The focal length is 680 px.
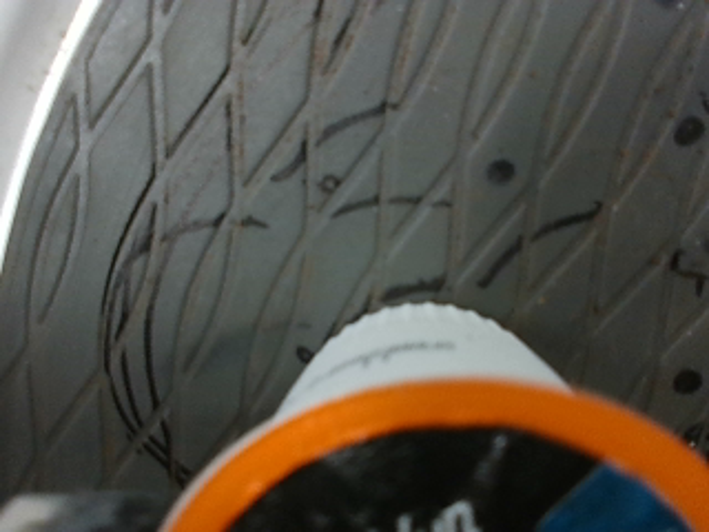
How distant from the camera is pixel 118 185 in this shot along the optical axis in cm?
8.7

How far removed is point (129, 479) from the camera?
9.7 centimetres

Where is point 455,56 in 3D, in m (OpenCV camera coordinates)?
(0.011, -0.025, 0.082)

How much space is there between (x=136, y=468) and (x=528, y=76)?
75mm

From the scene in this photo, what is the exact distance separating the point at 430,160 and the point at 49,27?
0.048 m

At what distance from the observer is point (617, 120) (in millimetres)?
84

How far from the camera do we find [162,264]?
0.089 meters

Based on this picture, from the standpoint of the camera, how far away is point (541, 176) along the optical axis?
0.086m

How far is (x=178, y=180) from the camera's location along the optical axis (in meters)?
0.087

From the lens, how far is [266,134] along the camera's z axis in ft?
0.279

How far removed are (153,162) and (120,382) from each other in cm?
3.1

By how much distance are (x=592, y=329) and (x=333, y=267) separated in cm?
3.6

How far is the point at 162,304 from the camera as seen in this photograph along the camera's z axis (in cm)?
9.1

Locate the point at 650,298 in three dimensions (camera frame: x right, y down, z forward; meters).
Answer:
(0.037, 0.004, 0.090)

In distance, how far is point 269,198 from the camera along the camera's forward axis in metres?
0.087

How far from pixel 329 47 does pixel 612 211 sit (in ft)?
0.135

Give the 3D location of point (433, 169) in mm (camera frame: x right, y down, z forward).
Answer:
(8, -12, 86)
